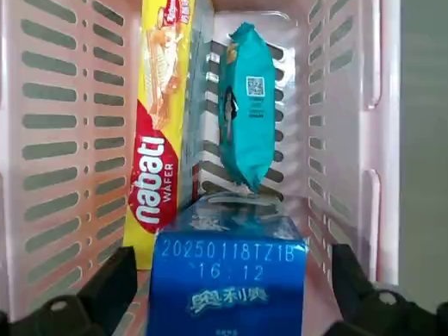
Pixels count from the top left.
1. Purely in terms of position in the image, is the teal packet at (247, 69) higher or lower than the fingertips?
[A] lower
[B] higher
[B] higher
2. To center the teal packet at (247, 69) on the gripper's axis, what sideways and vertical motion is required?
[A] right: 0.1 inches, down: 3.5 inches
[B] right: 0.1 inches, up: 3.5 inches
[B] right: 0.1 inches, up: 3.5 inches
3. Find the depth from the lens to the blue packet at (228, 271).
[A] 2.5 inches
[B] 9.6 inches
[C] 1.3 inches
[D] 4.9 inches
[D] 4.9 inches
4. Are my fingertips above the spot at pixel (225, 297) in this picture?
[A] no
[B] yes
[B] yes
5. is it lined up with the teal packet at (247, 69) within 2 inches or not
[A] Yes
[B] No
[B] No
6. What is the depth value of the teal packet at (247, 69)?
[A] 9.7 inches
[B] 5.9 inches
[A] 9.7 inches
